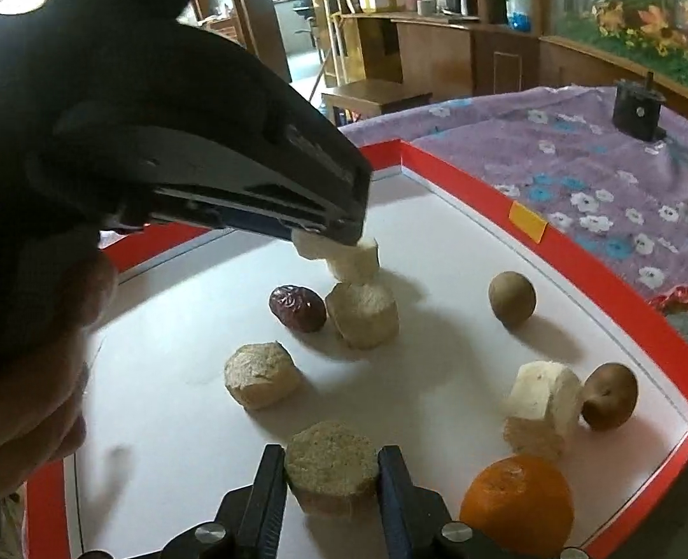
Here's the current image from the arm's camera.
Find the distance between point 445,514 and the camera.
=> around 7.6 cm
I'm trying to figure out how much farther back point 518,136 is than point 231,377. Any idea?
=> around 19.4 cm
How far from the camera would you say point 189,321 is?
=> around 19.2 cm
